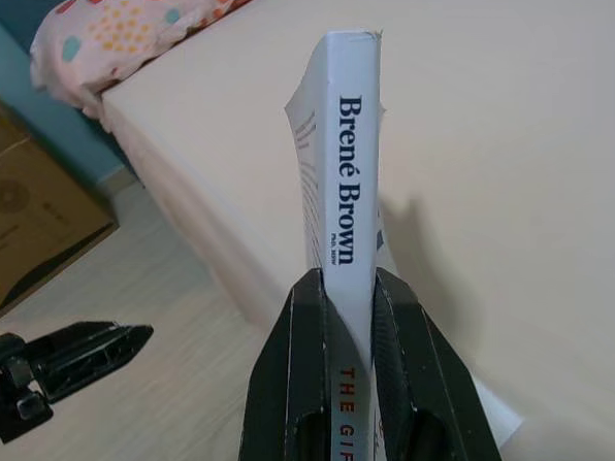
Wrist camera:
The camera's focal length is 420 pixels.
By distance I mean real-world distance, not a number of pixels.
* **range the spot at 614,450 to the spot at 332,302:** 16.4 centimetres
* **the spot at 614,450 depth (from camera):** 17.1 centimetres
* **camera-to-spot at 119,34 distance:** 79.7 centimetres
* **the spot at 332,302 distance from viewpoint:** 9.0 centimetres
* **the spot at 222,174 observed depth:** 46.2 centimetres
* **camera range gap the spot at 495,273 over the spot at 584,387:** 5.9 centimetres
